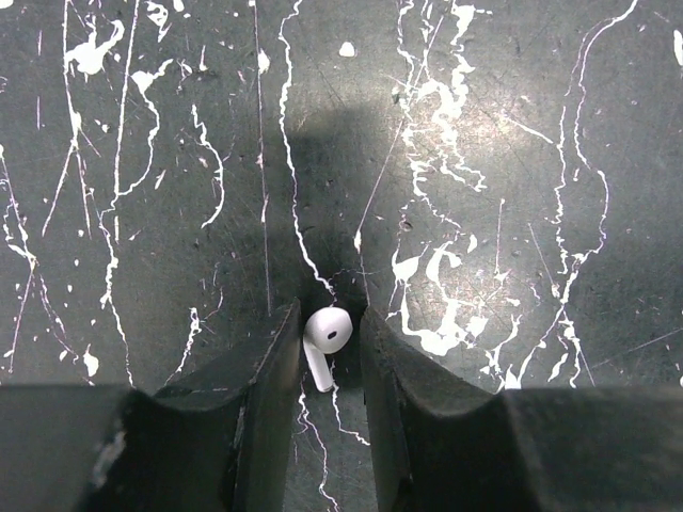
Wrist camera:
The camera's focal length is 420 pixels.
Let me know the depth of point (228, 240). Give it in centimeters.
Estimated at 14.6 cm.

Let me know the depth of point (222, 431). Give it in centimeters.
5.0 cm or so.

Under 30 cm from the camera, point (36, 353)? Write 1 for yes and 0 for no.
1

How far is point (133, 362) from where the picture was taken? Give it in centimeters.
Roughly 15.9 cm from the viewpoint.

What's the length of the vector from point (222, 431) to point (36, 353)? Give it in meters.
0.149 m

